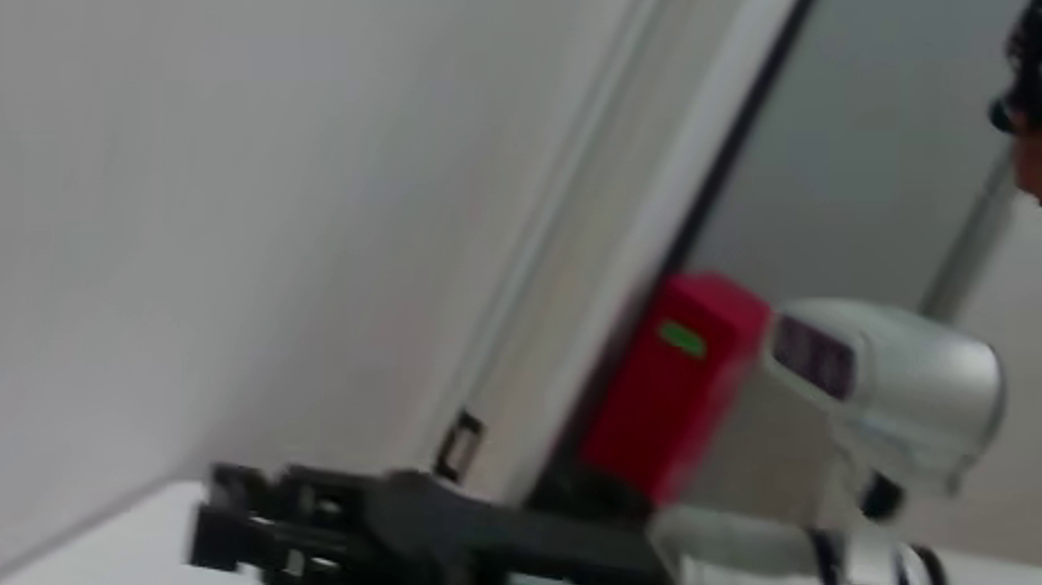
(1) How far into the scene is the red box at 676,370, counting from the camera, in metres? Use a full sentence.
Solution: The camera is separated from the red box at 676,370 by 2.590 m.
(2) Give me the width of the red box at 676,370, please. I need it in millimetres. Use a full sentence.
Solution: The width across the red box at 676,370 works out to 227 mm.
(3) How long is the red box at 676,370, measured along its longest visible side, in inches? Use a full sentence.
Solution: Measured along its longest side, the red box at 676,370 is about 17.7 in.
